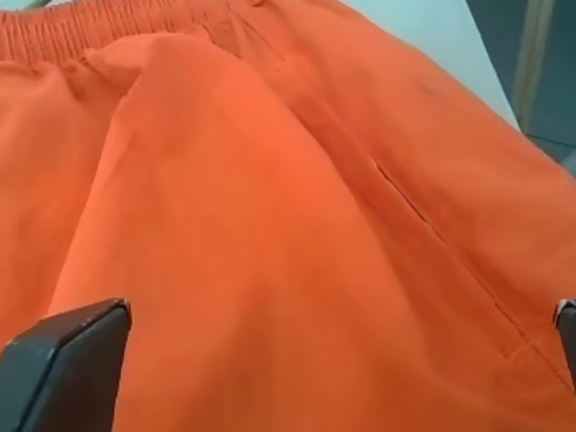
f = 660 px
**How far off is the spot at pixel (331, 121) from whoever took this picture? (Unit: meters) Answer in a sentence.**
Along the camera's viewing axis, the spot at pixel (331, 121) is 0.214 meters out.

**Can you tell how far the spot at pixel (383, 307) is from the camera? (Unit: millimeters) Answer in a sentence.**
The estimated depth of the spot at pixel (383, 307) from the camera is 159 millimeters.

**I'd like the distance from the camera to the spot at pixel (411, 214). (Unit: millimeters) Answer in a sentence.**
Looking through the camera, the spot at pixel (411, 214) is about 175 millimeters away.

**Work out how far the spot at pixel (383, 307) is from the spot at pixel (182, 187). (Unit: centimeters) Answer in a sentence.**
As the crow flies, the spot at pixel (383, 307) to the spot at pixel (182, 187) is 7.5 centimeters.

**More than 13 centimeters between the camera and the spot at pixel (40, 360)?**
No

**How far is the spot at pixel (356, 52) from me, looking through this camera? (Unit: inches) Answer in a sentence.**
The spot at pixel (356, 52) appears at a camera distance of 9.1 inches.

